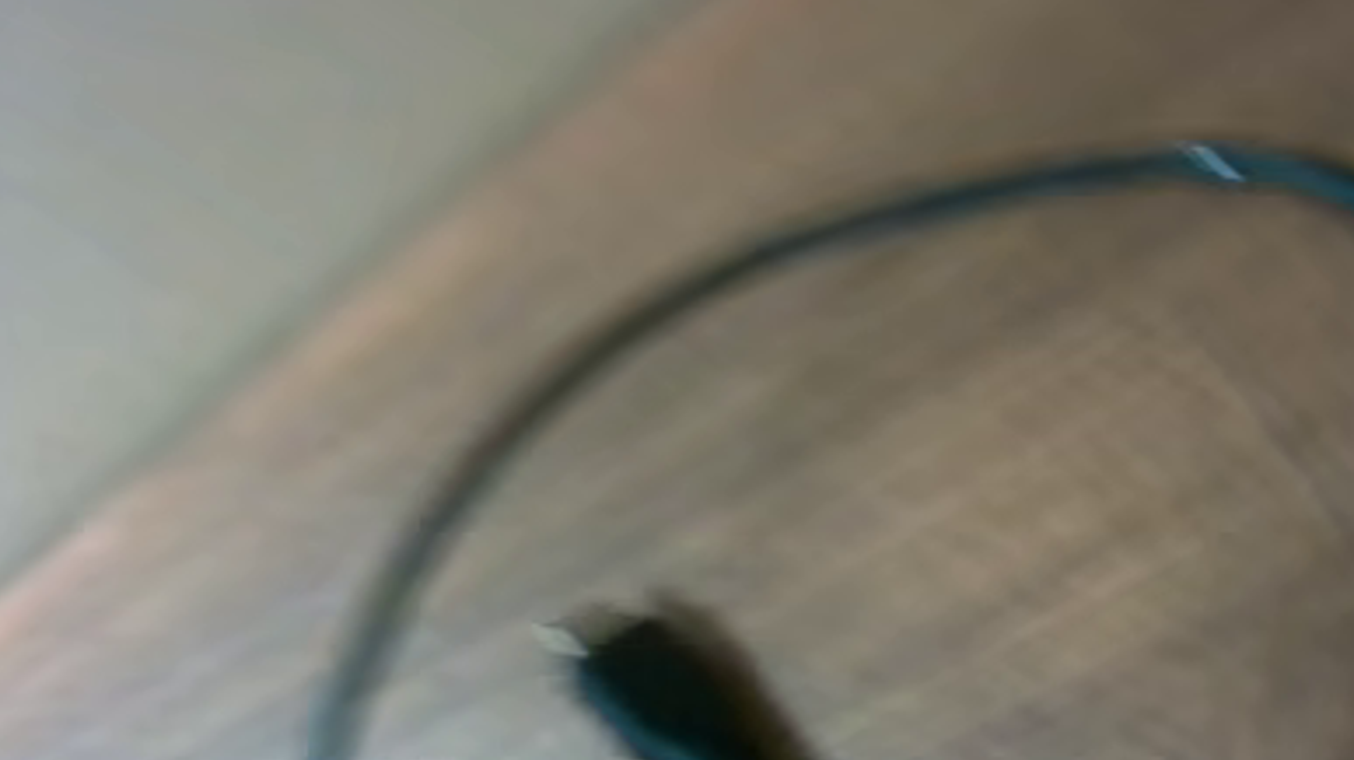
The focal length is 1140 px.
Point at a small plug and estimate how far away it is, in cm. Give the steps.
Position in the image: (659, 684)
Edge pixels: (624, 742), (713, 653)
Span in pixels = sqrt((713 - 624)**2 + (742 - 653)**2) = 126 px
Actual span ~ 2.4 cm
Distance = focal length * actual span / span in pixels = 1140 * 2.4 / 126 = 21.7 cm
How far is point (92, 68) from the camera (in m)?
0.239
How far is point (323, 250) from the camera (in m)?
0.299
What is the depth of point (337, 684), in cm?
25.8
